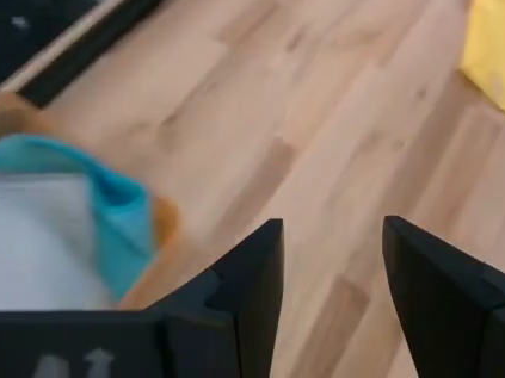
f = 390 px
To remove the part of the sky blue towel at x=114, y=206 from the shot by discarding one half, left or right, which half goes? Left.
Would a gripper starting at the right edge of the image have more or less risk of hitting the sky blue towel at x=114, y=206 than one at the left edge? Less.
